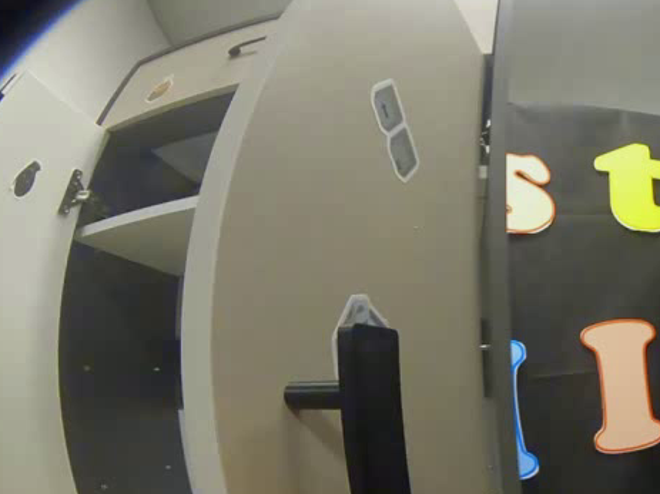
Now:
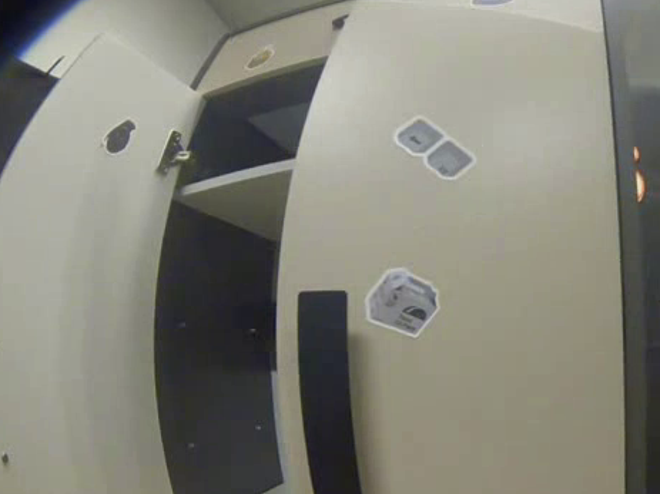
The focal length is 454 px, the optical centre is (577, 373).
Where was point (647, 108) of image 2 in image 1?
[561, 128]
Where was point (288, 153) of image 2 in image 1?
[194, 185]
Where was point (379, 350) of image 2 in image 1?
moved
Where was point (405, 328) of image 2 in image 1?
moved
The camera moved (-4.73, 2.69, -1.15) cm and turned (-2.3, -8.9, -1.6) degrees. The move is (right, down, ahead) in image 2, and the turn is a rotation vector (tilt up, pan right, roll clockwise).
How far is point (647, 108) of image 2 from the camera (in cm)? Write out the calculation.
Same point in image 1: (561, 128)
Lens distortion: too large to triangulate
Depth ≈ 95.6 cm
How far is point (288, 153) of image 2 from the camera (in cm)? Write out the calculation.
Same point in image 1: (194, 185)
Lens distortion: too large to triangulate
Depth ≈ 59.9 cm
